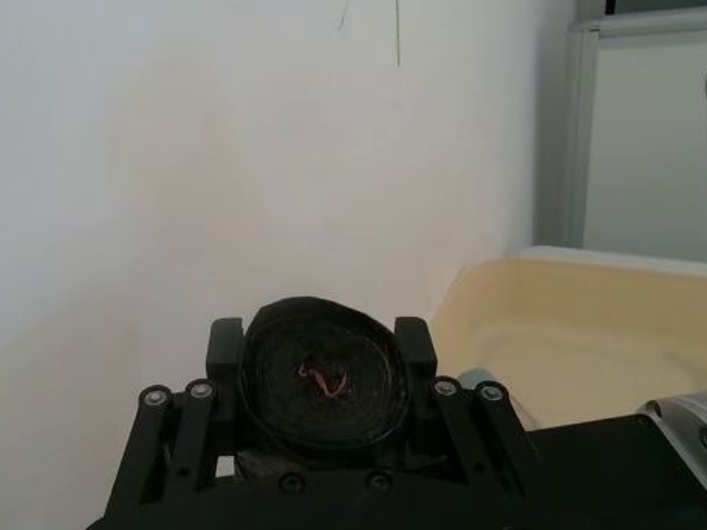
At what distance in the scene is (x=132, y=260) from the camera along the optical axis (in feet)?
0.71

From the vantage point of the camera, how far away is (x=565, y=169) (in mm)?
944

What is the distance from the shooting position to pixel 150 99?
0.21 meters

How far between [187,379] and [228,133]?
0.11m

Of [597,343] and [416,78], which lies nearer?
[416,78]

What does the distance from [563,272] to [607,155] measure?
1.252 ft

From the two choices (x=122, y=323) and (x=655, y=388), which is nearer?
(x=122, y=323)

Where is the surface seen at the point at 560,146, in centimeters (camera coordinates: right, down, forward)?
(30.7, -17.7, 94.2)

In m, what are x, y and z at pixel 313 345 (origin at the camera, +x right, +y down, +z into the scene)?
(-0.011, 0.022, 0.167)

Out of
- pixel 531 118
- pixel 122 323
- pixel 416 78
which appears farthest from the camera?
pixel 531 118

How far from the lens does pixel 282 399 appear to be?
0.16 meters

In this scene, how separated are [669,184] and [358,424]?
2.867ft

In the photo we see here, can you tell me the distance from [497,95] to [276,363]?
532 millimetres

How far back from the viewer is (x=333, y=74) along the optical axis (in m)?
0.33

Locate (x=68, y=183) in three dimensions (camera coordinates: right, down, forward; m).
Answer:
(-0.090, -0.026, 0.186)

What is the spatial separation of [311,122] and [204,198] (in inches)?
3.67

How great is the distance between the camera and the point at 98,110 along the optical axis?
193 mm

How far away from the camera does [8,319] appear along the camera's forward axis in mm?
170

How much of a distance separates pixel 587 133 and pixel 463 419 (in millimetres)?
856

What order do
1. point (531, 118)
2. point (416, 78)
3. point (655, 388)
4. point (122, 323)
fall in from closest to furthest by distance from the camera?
point (122, 323) < point (416, 78) < point (655, 388) < point (531, 118)

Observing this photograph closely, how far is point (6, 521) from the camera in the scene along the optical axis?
0.17m

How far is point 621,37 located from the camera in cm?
86.6

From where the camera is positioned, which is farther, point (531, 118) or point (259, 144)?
point (531, 118)
